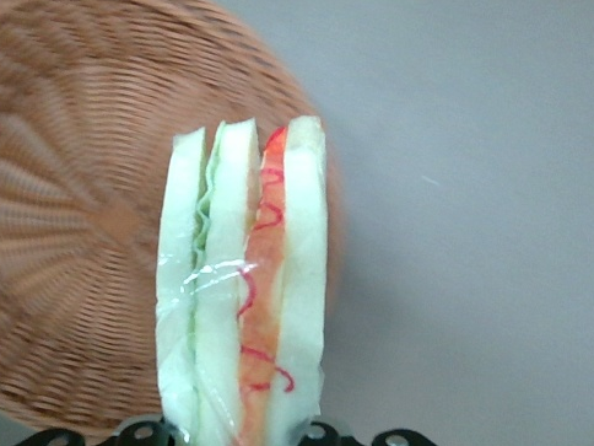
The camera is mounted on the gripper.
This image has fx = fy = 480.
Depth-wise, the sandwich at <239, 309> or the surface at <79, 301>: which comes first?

sandwich at <239, 309>

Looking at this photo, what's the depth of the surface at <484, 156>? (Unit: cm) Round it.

32

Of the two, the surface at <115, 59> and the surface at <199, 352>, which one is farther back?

surface at <115, 59>

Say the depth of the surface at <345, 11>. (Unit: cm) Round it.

32

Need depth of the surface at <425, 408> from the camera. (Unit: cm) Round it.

35

